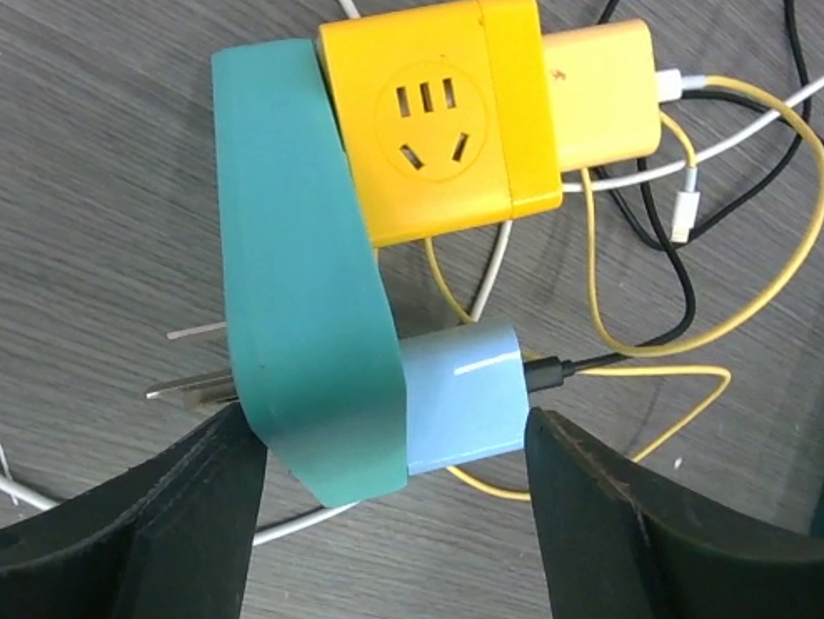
Prompt: If the yellow cube adapter near (449, 94) drifted to the left in the image, would it gain clearance from the teal socket block near (316, 361)?
Response: No

Prompt: Should I tell a person facing the camera to turn to their left from the yellow cube adapter near (449, 94) to find the teal socket block near (316, 361)?
Response: No

